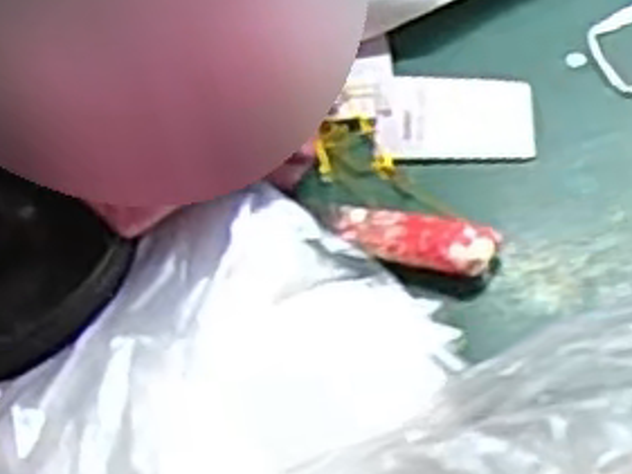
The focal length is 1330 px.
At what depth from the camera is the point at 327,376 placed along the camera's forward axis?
496 millimetres

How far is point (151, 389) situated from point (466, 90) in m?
0.21

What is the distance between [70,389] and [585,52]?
0.29 metres

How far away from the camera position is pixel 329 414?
48.4 centimetres

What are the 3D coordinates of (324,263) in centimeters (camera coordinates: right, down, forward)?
(0.4, 1.1, 53.2)

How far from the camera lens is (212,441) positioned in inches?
18.75

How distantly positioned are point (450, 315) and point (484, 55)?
0.520ft

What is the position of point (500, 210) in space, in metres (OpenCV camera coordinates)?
(0.078, -0.011, 0.557)

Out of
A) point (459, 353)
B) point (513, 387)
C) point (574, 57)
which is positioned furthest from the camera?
point (574, 57)

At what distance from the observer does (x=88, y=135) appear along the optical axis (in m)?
0.59

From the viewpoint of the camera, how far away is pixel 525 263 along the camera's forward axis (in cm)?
53.4

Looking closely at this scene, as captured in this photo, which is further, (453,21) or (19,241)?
(453,21)

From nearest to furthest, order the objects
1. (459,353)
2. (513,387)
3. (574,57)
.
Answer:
1. (513,387)
2. (459,353)
3. (574,57)

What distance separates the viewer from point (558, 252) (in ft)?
1.76

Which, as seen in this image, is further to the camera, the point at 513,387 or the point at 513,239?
the point at 513,239

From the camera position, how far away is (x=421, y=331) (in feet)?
1.65

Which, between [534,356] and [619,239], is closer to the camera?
[534,356]

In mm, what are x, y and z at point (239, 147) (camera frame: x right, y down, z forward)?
(-36, -42, 622)

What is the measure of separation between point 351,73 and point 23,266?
0.587ft

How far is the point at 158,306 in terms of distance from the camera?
516 mm

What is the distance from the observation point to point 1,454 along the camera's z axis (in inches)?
19.13

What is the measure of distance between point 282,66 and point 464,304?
163mm

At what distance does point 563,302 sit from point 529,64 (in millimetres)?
145
